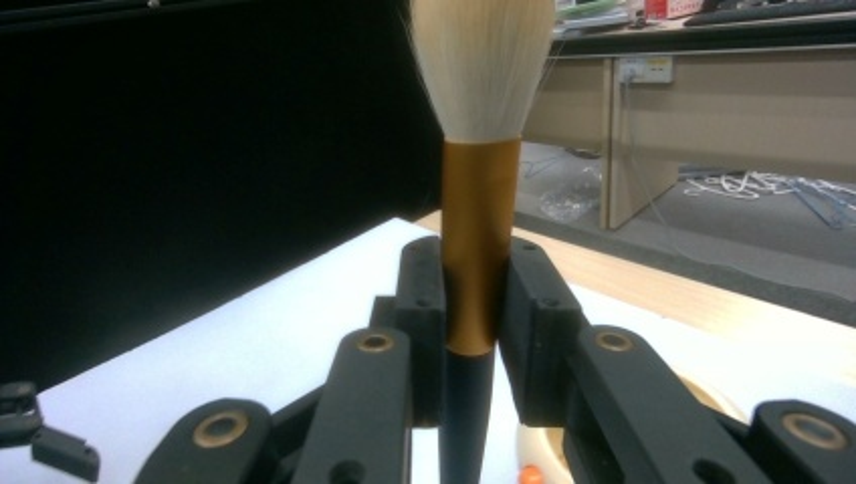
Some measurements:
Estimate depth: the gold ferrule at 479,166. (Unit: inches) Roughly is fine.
3 inches.
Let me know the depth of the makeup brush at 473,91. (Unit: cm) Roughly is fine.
8 centimeters.
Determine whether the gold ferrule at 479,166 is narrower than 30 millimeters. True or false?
True.
